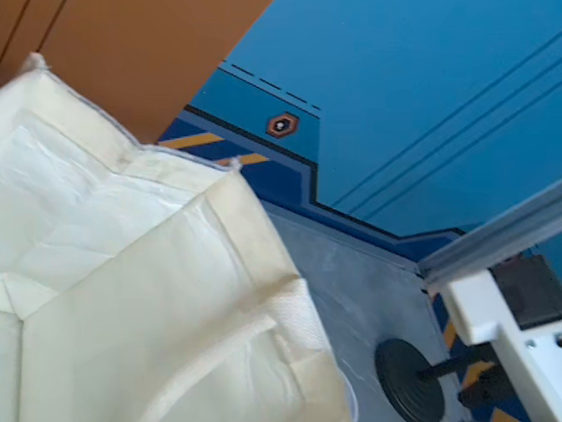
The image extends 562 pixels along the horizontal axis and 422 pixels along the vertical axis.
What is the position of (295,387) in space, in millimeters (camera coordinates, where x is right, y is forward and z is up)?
(4, 343, -95)

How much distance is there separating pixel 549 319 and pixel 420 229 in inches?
29.17

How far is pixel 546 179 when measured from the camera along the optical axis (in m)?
1.004

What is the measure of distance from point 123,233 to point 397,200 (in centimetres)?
68.8

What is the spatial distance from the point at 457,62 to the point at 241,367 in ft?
1.832

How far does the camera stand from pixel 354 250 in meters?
0.965

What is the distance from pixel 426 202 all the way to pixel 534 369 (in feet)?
2.299

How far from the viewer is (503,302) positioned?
1.089 feet

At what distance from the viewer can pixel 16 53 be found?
60.9cm

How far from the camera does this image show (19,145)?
25.1cm

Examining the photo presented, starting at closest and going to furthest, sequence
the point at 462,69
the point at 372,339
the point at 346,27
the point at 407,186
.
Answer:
the point at 346,27, the point at 462,69, the point at 372,339, the point at 407,186

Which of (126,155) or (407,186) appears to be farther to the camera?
(407,186)

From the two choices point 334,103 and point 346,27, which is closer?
point 346,27

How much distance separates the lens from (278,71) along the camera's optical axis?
0.741 meters

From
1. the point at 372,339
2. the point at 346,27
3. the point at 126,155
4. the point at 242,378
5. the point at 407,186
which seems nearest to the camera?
the point at 126,155

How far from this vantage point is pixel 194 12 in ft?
2.065

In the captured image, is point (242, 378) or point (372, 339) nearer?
point (242, 378)

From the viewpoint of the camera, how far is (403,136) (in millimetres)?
879

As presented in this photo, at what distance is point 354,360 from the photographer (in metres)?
0.807

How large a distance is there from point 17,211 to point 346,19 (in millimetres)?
501

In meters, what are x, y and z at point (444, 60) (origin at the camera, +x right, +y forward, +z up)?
(0.185, 0.784, 0.174)

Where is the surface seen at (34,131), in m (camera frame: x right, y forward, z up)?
(-0.118, 0.250, 0.036)

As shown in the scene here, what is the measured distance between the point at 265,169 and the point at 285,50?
0.178 metres
